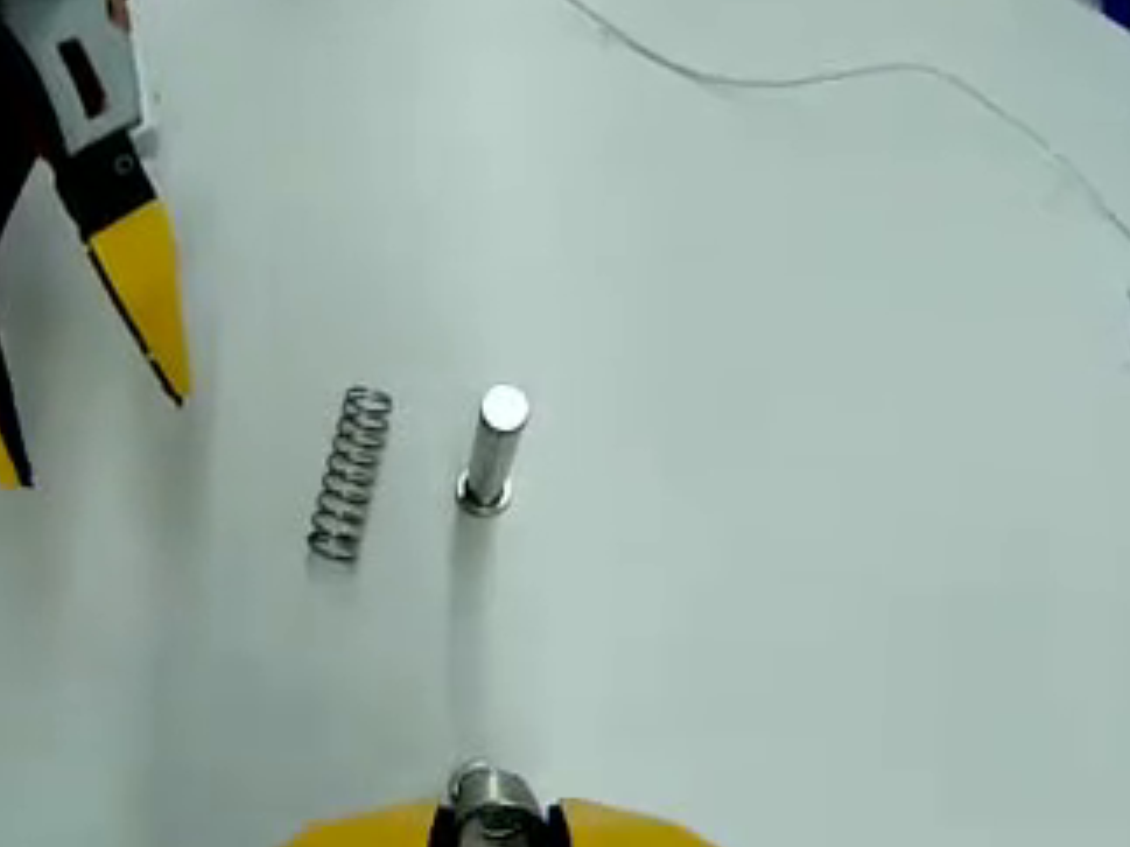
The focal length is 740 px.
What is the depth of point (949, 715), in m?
0.21
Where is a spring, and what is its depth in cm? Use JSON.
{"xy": [362, 425], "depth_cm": 22.1}
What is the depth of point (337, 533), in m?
0.21
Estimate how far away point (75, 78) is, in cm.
14.7
